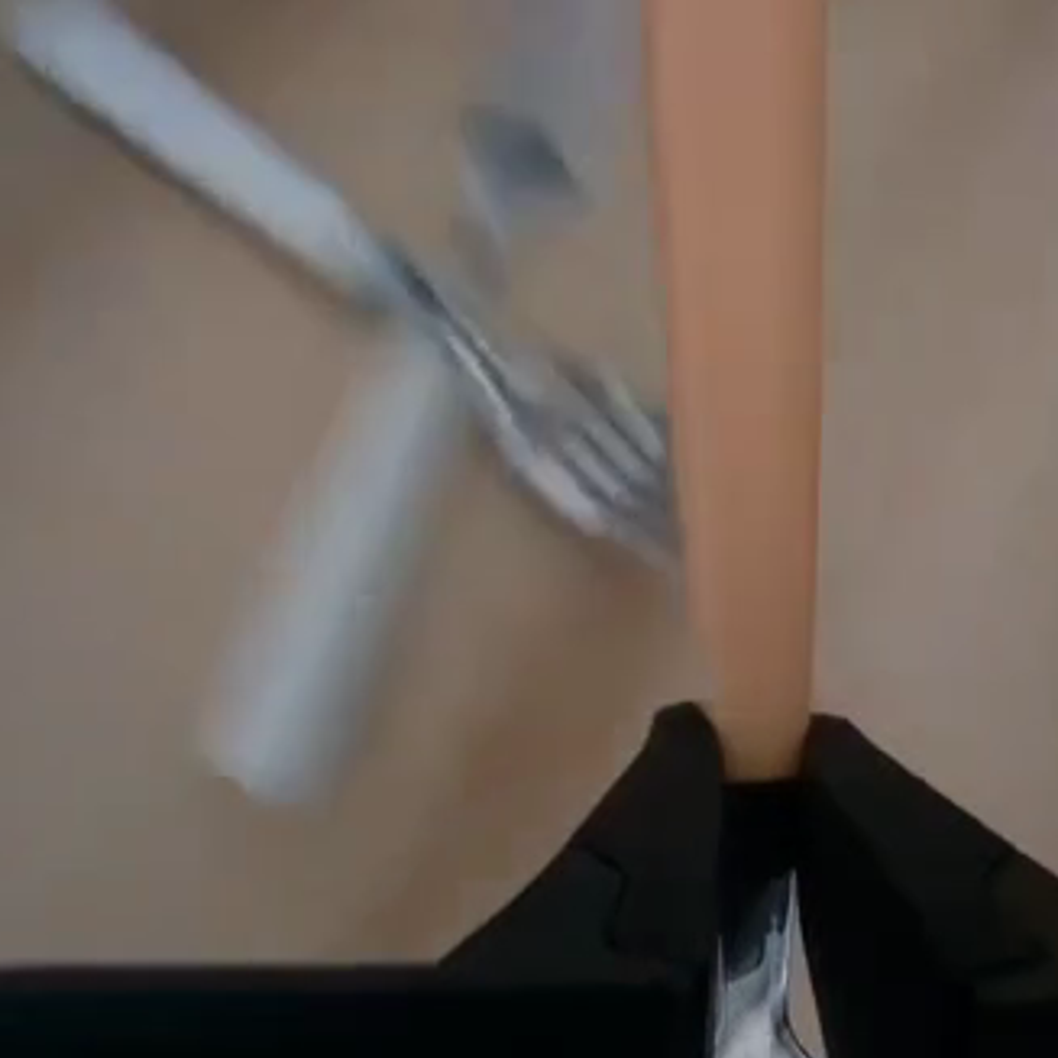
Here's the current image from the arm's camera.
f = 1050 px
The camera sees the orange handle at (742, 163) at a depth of 7.6cm.
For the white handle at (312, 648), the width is 2.4cm.
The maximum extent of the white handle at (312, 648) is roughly 8.6cm.
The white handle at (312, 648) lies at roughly 18.2cm from the camera.
